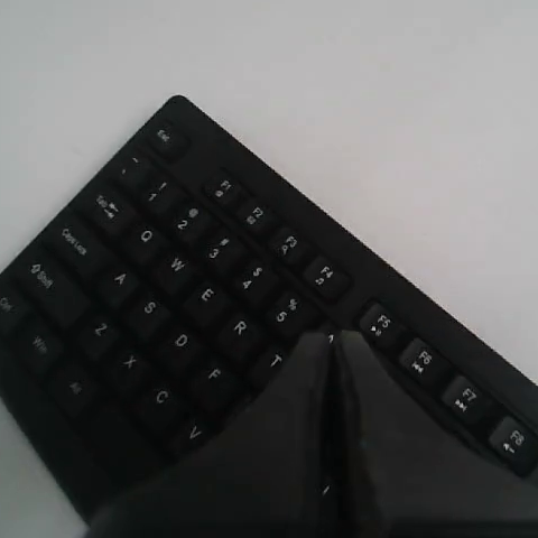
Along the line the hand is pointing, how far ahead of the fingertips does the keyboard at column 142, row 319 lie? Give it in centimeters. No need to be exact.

Around 9 centimeters to go.

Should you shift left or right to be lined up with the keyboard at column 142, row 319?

Easy: left.

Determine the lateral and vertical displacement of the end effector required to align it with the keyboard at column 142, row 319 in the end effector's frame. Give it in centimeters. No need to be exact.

Go 7 centimeters to the left and 3 centimeters down.

